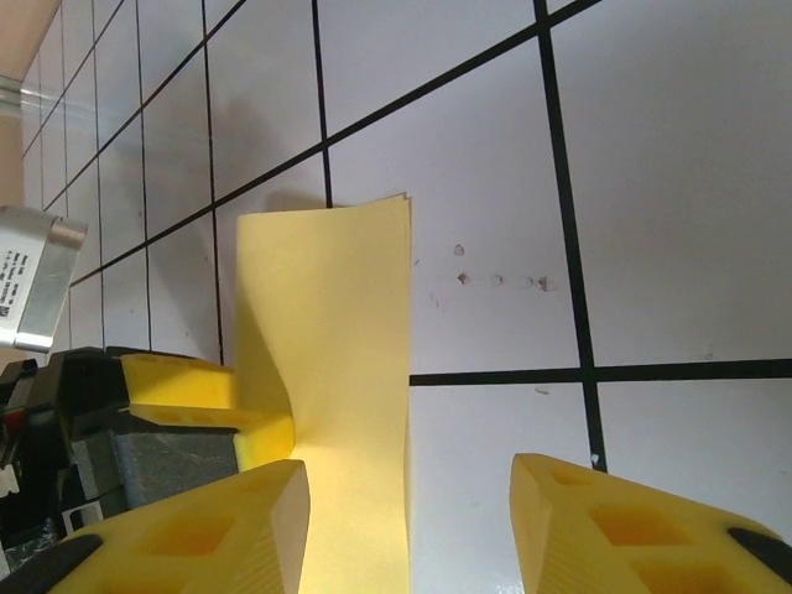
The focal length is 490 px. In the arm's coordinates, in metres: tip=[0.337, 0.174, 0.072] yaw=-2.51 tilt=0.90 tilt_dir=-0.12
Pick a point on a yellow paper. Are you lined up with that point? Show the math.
Yellow paper: at (323, 290)
Going straight down, the gripper lands at: (553, 437)
Offset right in the image ≈ -0.097 m
Offset up in the image ≈ 0.051 m
Image right, in the arm's axes = (cos(yaw), sin(yaw)) = (cos(-2.51), sin(-2.51)) = (-0.807, -0.590)
Image up, in the arm's axes = (-sin(yaw), cos(yaw)) = (0.590, -0.807)
Move = offset right * image right + offset up * image up = -0.097 * (-0.807, -0.590) + 0.051 * (0.590, -0.807) = (0.108, 0.016) m
New position = tip + move = (0.337, 0.174) + (0.108, 0.016) = (0.445, 0.190) m
Length of the move = sqrt(0.108^2 + 0.016^2) = 0.109 m
Lined up (within 0.02 m)? 0.109 >= 0.02, so no
